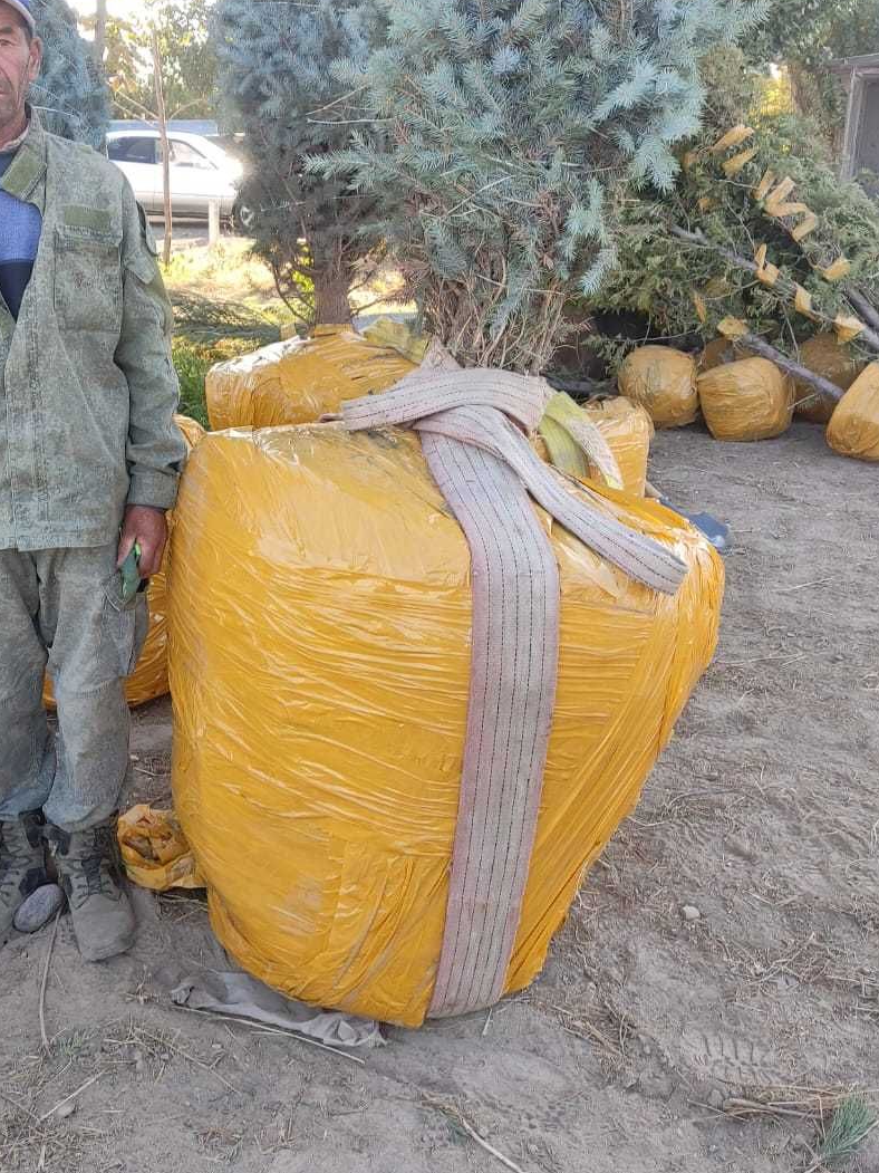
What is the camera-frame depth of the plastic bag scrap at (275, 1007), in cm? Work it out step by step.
Edges: (182, 981), (384, 1039)
True size across the view ≈ 38.1 cm
Size in the image = √((384 − 182)² + (1039 − 981)²) = 210 px
Focal length ≈ 1140 px
Distance = focal length × true size ÷ size in the image = 1140 × 38.1 ÷ 210 = 206.8 cm
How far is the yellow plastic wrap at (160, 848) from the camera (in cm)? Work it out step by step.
Edges: (159, 807), (159, 893)
True size across the view ≈ 18.1 cm
Size in the image = 893 − 807 = 86 px
Distance = focal length × true size ÷ size in the image = 1140 × 18.1 ÷ 86 = 239.9 cm
